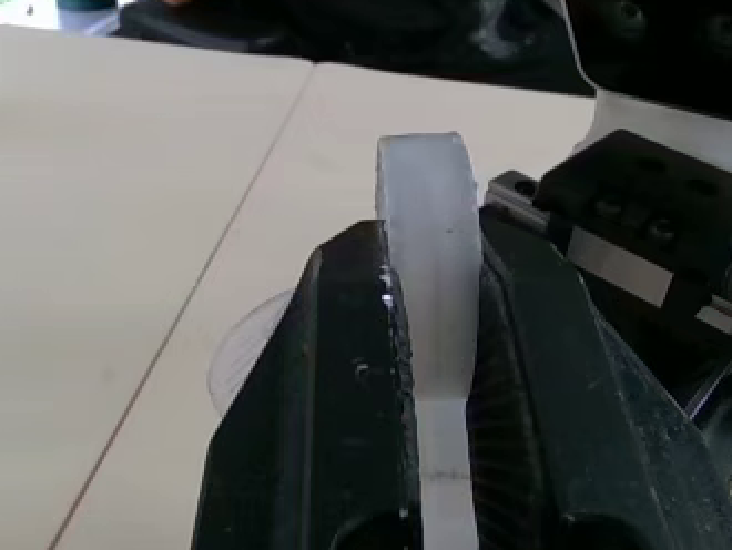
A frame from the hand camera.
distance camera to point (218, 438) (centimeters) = 7
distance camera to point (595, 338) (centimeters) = 7
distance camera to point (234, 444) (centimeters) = 7
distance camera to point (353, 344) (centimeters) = 7
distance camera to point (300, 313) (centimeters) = 8
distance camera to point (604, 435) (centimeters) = 7
